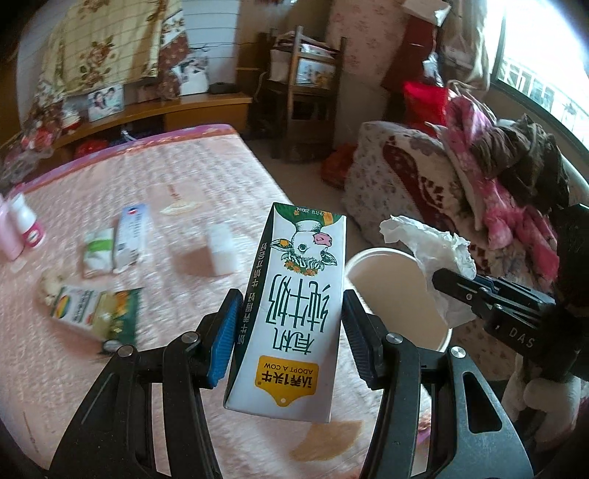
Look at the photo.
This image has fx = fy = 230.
<question>Of the milk carton at pixel (x=295, y=306) and the white block at pixel (x=223, y=251), which is physically wider?
A. the milk carton
B. the white block</question>
<answer>A</answer>
<question>i need to know: does the milk carton at pixel (x=295, y=306) go farther from the camera or closer to the camera when it's moved to the white block at pixel (x=223, y=251)?
A. farther
B. closer</question>
<answer>A</answer>
<question>In the picture, is the white block at pixel (x=223, y=251) further left or further right than the tissue at pixel (x=434, y=247)?
A. right
B. left</question>
<answer>B</answer>
<question>Left or right: which way does the tissue at pixel (x=434, y=247) travel to reach the milk carton at pixel (x=295, y=306) in this shot?
A. right
B. left</question>
<answer>B</answer>
